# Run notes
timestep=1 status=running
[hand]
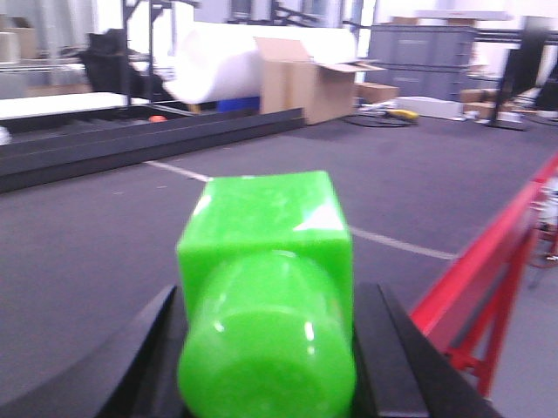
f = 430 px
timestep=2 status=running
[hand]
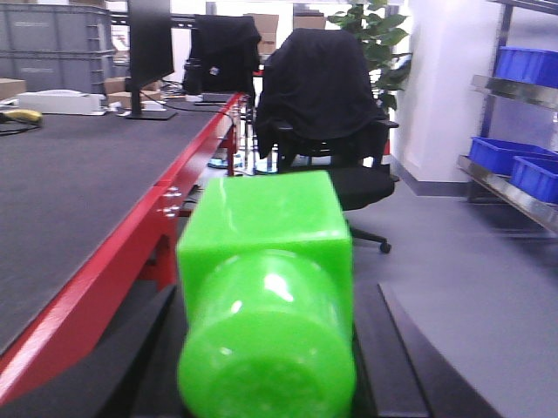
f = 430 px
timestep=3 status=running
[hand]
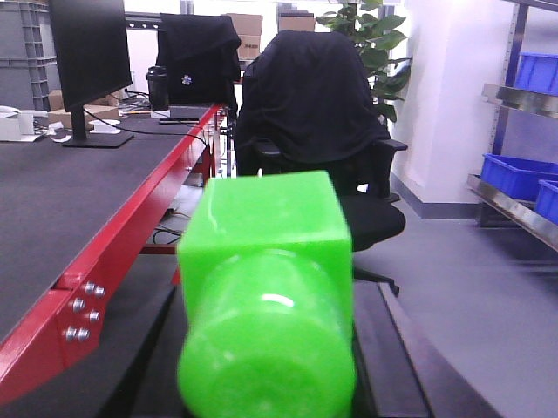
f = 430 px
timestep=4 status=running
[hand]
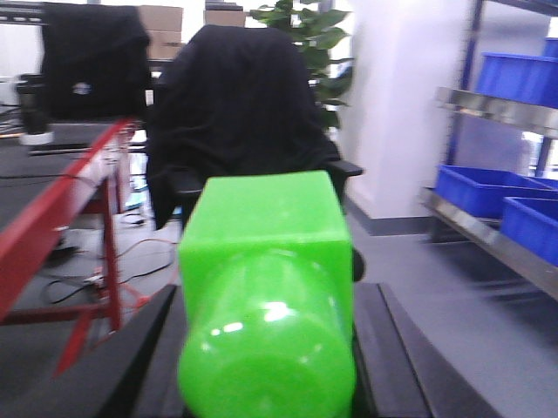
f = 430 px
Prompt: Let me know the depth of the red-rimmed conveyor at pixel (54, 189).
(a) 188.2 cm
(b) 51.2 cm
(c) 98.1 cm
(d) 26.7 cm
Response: c

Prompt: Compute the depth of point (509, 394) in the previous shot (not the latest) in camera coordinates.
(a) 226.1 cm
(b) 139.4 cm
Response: b

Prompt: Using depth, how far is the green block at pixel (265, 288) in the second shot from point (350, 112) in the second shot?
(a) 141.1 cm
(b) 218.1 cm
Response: b

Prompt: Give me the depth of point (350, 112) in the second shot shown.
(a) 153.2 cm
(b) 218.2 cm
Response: b

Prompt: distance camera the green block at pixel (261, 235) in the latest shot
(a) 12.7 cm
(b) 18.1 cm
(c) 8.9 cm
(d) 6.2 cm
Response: c

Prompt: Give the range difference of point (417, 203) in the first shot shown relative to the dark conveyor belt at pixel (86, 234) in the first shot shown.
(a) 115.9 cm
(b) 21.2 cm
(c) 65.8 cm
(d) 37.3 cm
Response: b

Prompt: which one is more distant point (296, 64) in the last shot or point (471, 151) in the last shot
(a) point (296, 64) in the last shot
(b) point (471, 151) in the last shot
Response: b

